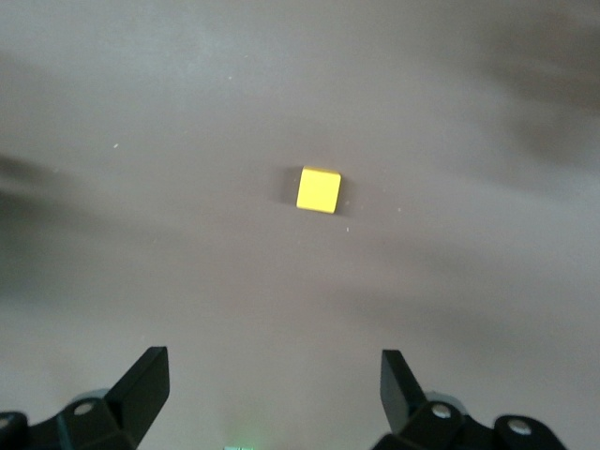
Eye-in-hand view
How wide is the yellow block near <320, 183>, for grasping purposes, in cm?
roughly 5.3 centimeters

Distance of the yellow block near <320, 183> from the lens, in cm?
roughly 48.3 centimeters

